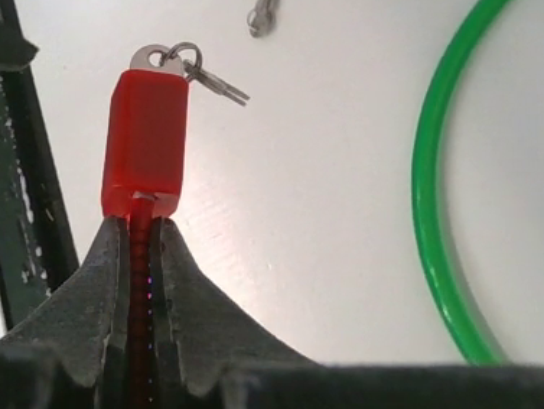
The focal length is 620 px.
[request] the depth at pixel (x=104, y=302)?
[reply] Approximately 3.6 in
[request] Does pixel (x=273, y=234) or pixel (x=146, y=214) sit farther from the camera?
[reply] Pixel (x=273, y=234)
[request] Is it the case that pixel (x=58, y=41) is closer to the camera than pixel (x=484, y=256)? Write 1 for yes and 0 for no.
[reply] 0
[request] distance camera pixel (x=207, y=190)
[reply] Approximately 15.7 in
